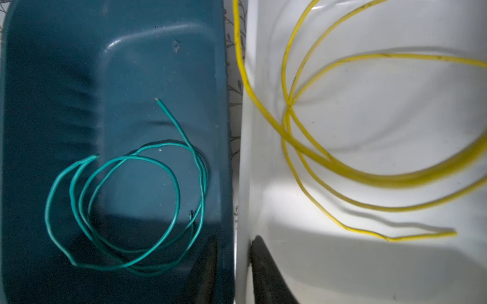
In the image, does the gripper appear to the left of the white tub at (393, 114)? Return a boolean.
true
From the camera's perspective, does the hand sit right or left of the blue tray at (93, 56)?
right
To avoid the blue tray at (93, 56), does the gripper need to move down or up in the image?
down
Is the white tub at (393, 114) located up or down from the blue tray at (93, 56), as seen in the picture?
down
